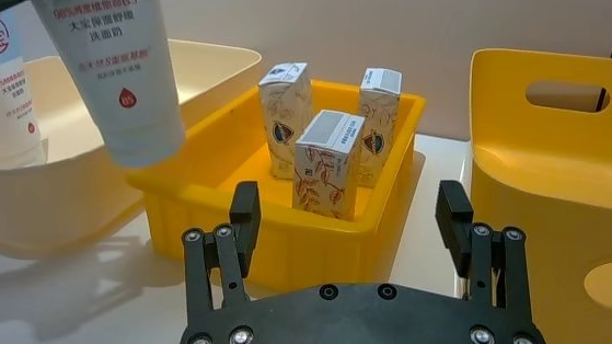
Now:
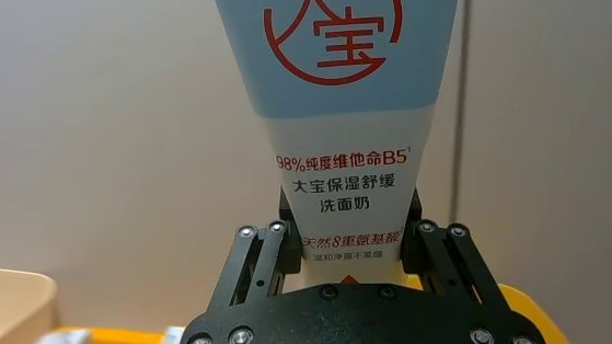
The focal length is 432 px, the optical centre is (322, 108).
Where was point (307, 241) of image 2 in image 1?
moved
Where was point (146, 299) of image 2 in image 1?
[329, 72]
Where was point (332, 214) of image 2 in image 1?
moved
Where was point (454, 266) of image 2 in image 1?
on the gripper
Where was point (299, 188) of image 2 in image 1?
moved
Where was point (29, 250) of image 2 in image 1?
[238, 30]
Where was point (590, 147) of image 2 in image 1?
out of view
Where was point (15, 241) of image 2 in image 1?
[228, 23]
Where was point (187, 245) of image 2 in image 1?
[367, 26]
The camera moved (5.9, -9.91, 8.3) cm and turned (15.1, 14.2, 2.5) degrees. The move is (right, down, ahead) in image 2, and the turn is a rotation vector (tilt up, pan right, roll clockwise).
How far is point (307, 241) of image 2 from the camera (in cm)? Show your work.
Match in image 1: it moved, so can't triangulate
Estimated depth ~ 14.6 cm
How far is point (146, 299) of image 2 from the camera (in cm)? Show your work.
Match in image 1: (329, 72)
Lens distortion: small
Corrected for the turn = (329, 72) rotated by (-15.1, -14.2, -2.5) degrees = (220, 190)
Shift in y = 190 - 299 = -109 px
Pixels from centre = 190 - 108 = 82 px
Depth = (focal length * move down - pixels from centre * move ahead) / shift = (432 * (-9.91) - 82 * 8.3) / (-109) = (-4281.12 - 680.6) / (-109) = -4961.72 / (-109) = 45.5 cm
